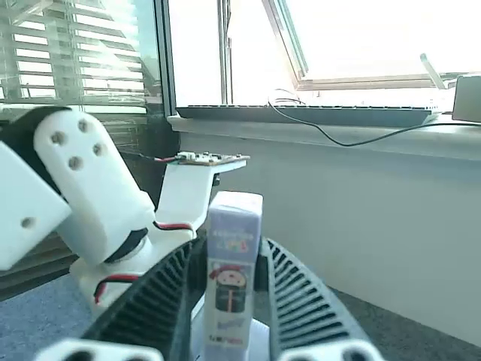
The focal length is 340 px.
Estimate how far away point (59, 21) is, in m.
0.62
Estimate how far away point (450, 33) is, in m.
0.72
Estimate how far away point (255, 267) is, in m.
0.12
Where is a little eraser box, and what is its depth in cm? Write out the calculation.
Location: (234, 225)
Edges: (207, 275), (254, 278)
Span in the image = sqrt((254 - 207)**2 + (278 - 275)**2) = 47 px
Real span ~ 1.6 cm
Depth = focal length * real span / span in the image = 340 * 1.6 / 47 = 11.6 cm
